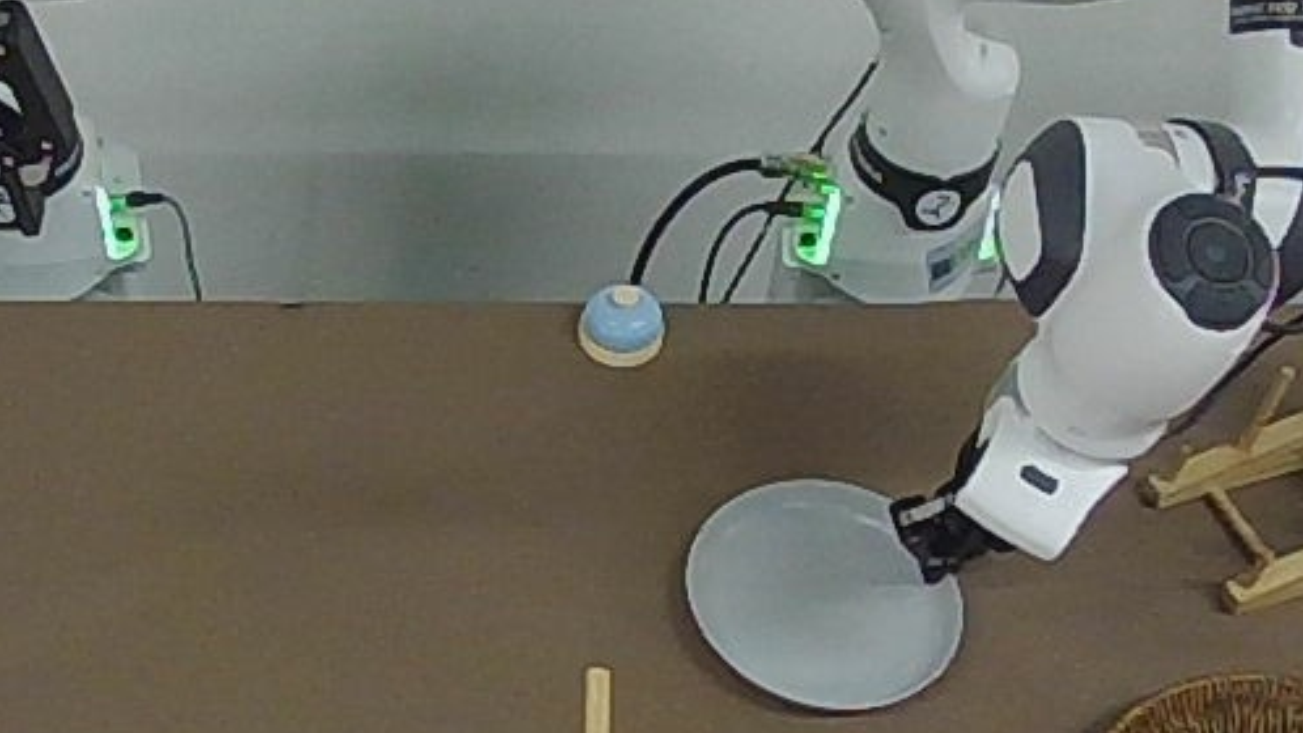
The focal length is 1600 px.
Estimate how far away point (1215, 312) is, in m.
0.780
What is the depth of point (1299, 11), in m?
0.851
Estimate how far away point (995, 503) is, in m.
0.889
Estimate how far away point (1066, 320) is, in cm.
84.6
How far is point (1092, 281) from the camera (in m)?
0.824
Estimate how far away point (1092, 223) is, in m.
0.834
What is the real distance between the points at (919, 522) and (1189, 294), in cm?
25.9
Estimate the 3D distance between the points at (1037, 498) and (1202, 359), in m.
0.122
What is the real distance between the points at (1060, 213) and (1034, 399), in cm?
10.1
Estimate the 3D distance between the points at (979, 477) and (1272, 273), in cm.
18.0
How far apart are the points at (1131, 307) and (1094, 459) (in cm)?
11.0
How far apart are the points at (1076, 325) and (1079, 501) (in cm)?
10.6
